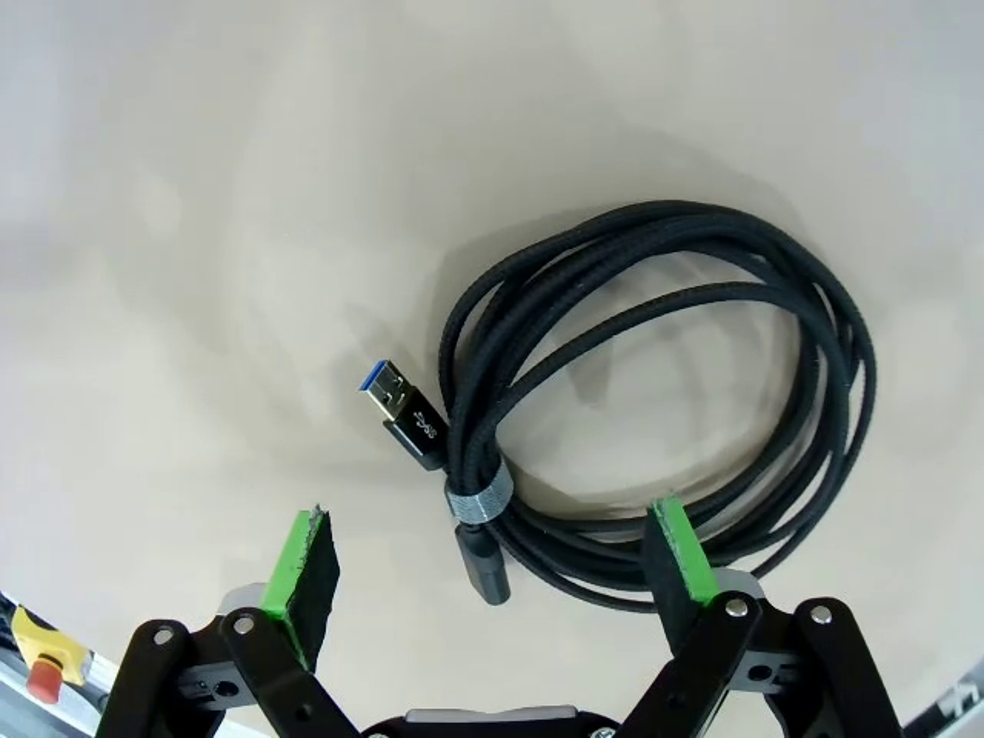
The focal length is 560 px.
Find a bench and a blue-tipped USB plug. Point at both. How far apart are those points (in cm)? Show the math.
Bench: at (186, 231), depth ≈ 13.7 cm
Blue-tipped USB plug: at (395, 403), depth ≈ 14.6 cm
Gap across the image ≈ 7.7 cm
Depth gap = 14.6 − 13.7 = 0.9 cm
Straight-line distance = √(gap across the image² + depth gap²) = √(7.7² + 0.9²) = 7.8 cm
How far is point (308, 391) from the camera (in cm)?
16.0
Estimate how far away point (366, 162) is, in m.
0.132
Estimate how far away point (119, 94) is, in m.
0.117
